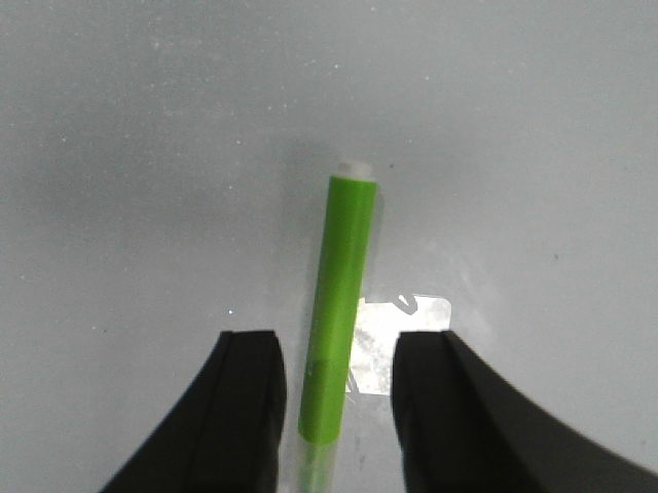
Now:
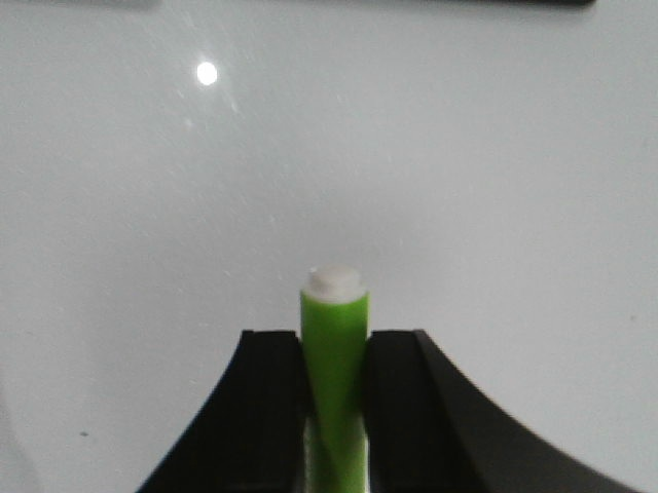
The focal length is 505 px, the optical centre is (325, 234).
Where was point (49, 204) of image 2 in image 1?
out of view
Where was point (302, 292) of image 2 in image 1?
moved
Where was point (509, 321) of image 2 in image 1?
[486, 38]
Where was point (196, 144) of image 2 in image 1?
out of view
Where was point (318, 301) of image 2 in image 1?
moved
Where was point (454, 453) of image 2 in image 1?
on the gripper
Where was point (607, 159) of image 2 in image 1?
out of view
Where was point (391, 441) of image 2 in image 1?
on the gripper
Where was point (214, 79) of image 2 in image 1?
out of view
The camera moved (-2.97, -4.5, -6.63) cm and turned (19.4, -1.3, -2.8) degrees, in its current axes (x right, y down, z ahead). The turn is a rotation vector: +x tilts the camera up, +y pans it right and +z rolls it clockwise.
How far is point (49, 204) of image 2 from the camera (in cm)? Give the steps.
Match in image 1: out of view, so can't triangulate
Estimated depth ≈ 25.5 cm
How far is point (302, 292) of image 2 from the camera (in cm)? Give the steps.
Match in image 1: it moved, so can't triangulate
Estimated depth ≈ 11.0 cm
